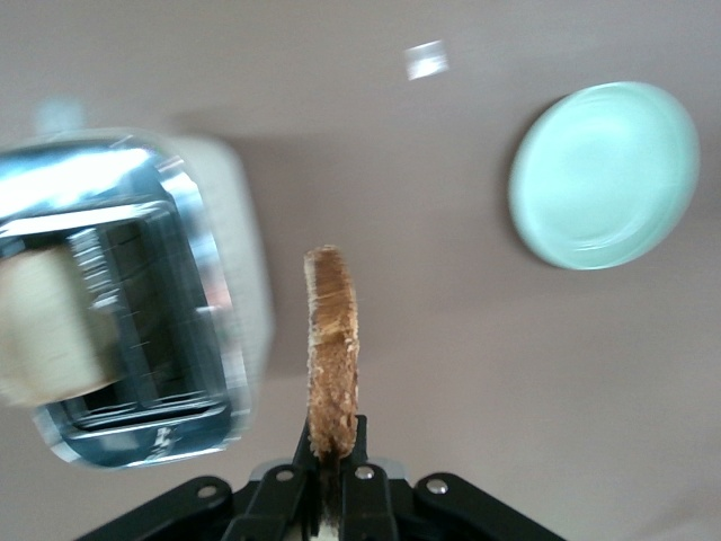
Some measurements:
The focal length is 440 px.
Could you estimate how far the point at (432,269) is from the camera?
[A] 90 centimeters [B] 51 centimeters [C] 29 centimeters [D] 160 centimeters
B
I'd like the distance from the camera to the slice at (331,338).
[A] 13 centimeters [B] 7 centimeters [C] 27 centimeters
A
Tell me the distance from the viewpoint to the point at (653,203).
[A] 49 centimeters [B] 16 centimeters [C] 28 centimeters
A
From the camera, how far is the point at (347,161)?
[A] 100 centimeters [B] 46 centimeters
B
